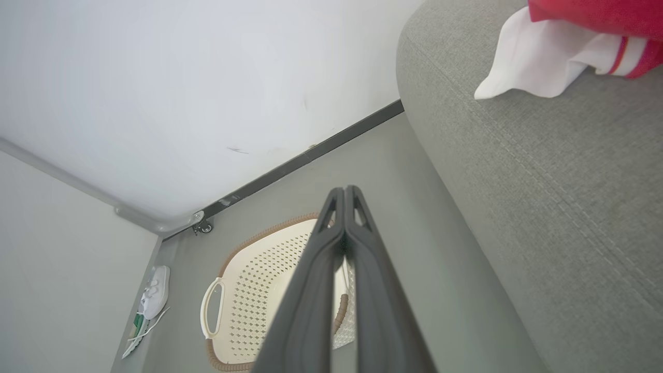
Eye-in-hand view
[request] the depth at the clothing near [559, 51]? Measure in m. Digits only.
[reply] 0.163
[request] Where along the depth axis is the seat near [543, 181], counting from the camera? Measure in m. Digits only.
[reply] 0.162
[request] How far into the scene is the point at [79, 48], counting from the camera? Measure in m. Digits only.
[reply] 0.498
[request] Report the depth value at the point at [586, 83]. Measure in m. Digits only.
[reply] 0.152
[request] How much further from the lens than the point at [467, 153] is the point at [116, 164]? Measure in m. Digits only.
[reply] 0.480
